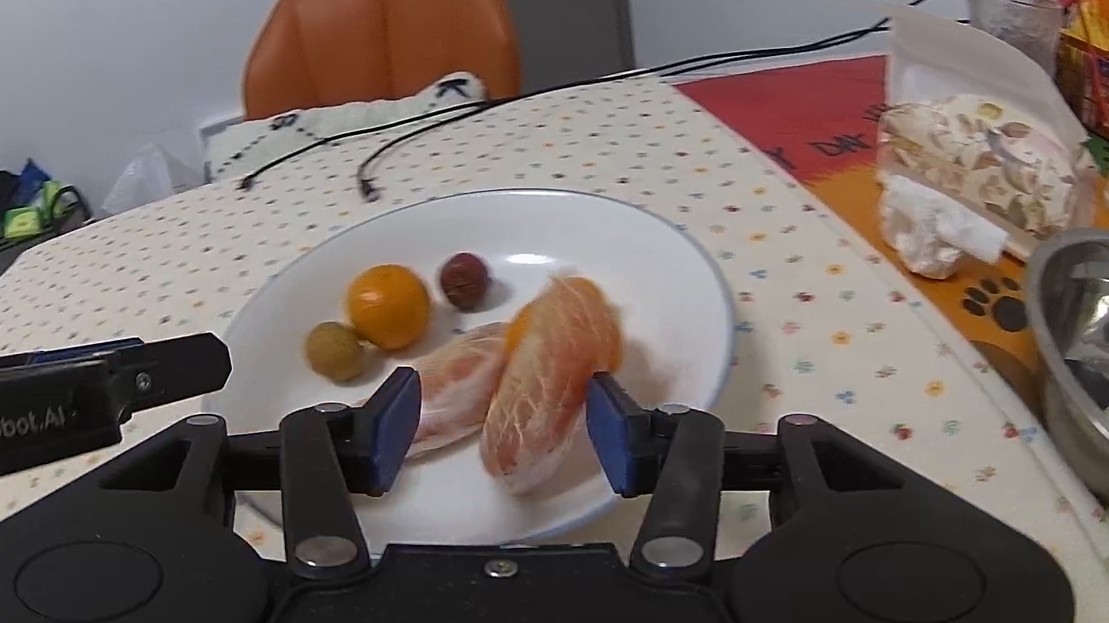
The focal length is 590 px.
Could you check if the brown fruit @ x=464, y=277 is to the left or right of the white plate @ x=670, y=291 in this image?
Left.
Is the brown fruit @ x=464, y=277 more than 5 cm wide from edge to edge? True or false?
False.
